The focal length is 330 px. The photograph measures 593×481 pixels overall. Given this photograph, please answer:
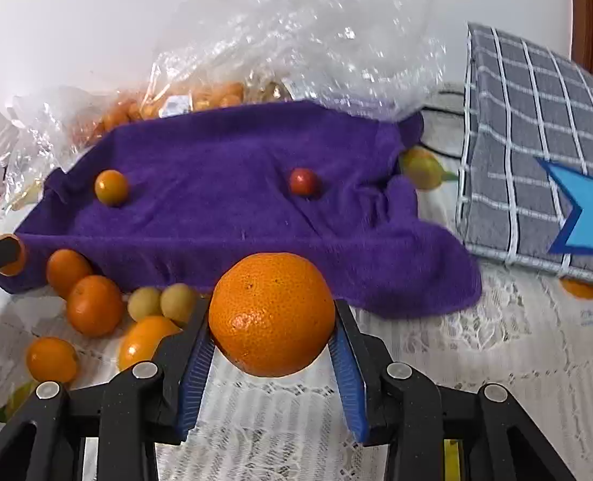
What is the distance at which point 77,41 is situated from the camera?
438mm

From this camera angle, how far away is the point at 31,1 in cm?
36.1

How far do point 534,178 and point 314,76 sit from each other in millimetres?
238

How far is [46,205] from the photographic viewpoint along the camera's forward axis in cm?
26.0

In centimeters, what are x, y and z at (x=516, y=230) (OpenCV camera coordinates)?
(13.8, -0.4, 17.4)

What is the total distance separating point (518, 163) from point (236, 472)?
28.9cm

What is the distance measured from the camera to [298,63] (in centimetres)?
33.5

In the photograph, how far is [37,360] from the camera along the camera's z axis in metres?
0.145

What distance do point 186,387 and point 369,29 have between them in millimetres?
345

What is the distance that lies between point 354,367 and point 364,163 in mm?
206

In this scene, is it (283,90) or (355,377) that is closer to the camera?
(355,377)

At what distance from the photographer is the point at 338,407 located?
144 mm

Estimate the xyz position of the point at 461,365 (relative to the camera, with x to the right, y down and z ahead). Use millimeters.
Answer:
(85, 64, 146)

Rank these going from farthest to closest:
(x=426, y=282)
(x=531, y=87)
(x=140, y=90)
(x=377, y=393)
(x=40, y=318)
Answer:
1. (x=140, y=90)
2. (x=531, y=87)
3. (x=40, y=318)
4. (x=426, y=282)
5. (x=377, y=393)

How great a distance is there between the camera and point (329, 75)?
31.7 cm

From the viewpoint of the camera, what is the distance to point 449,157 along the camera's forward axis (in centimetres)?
27.9

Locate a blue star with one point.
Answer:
[578,191]

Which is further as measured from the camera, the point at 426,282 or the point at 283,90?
the point at 283,90

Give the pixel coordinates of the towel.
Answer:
(244,212)
